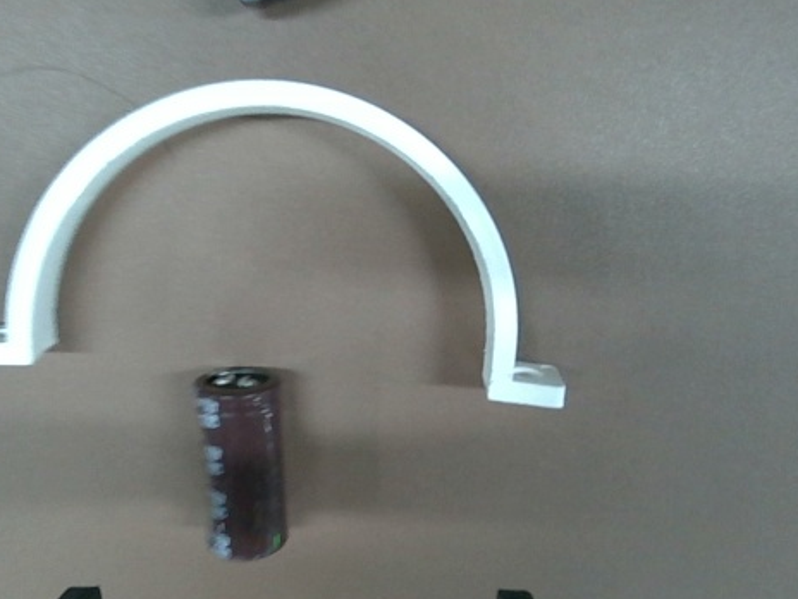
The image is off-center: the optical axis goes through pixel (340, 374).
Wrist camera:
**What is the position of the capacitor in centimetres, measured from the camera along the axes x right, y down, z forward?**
(-3.2, 3.0, 21.8)

